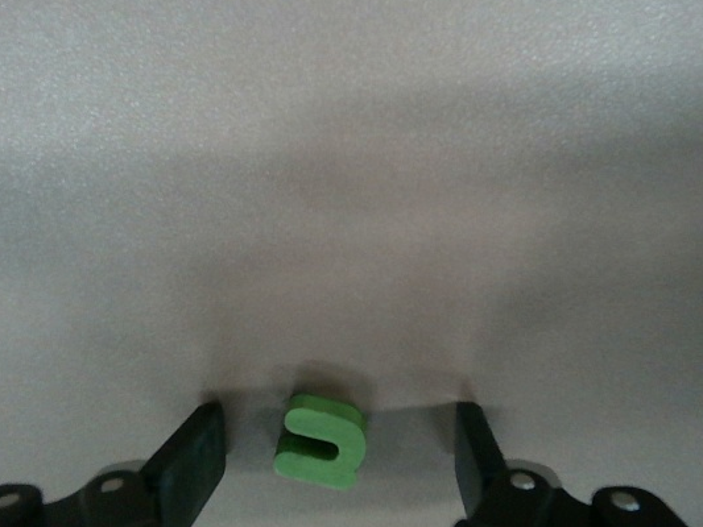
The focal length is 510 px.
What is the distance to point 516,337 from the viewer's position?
5.62 inches

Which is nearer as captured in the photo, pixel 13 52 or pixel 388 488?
pixel 13 52

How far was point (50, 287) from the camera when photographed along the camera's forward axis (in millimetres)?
143

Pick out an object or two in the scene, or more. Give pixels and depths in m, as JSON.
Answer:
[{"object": "small green letter", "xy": [321, 440], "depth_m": 0.153}]

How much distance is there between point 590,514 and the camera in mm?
105

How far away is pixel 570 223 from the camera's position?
5.25 inches

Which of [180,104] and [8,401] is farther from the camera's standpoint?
[8,401]

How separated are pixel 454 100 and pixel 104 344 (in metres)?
0.116

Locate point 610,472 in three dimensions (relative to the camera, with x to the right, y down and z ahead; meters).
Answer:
(0.079, 0.064, 0.153)

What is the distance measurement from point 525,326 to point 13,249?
14.1cm

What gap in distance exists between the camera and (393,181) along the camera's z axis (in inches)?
5.20

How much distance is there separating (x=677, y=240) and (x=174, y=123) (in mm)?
136

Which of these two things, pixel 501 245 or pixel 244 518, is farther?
pixel 244 518

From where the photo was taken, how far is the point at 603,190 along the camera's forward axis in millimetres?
131

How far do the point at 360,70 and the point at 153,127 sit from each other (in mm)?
54

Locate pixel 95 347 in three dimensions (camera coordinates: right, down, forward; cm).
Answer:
(-7.2, 2.4, 14.7)

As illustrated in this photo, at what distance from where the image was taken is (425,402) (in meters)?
0.149

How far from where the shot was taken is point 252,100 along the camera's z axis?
0.128m
